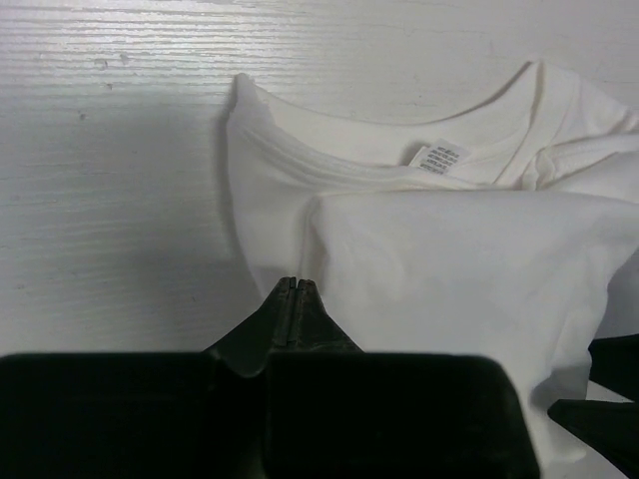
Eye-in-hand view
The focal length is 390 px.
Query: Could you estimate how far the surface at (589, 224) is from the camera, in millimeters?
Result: 191 millimetres
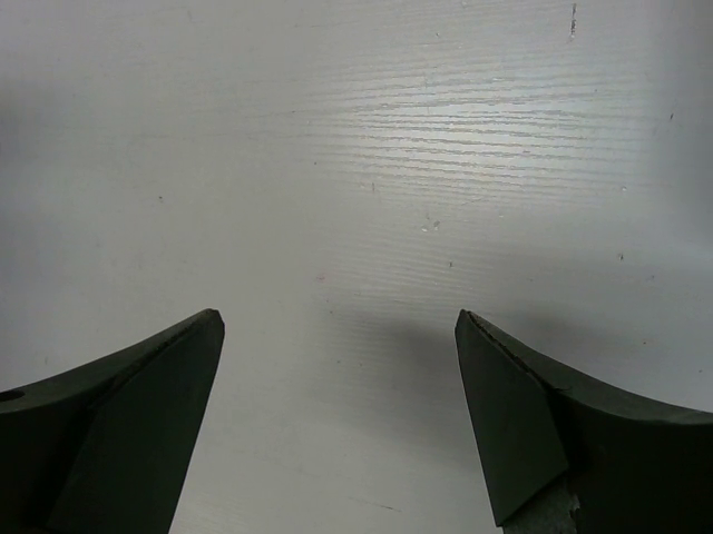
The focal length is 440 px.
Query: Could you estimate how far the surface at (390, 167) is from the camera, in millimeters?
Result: 239 millimetres
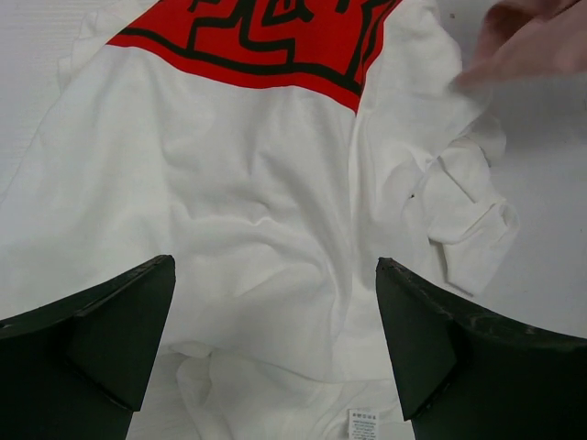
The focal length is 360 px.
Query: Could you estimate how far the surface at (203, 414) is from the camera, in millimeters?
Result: 287 millimetres
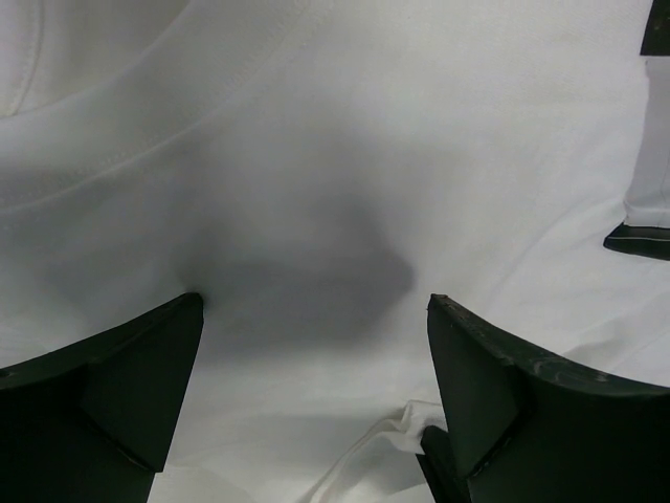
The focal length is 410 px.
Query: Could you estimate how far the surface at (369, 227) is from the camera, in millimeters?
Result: 143 millimetres
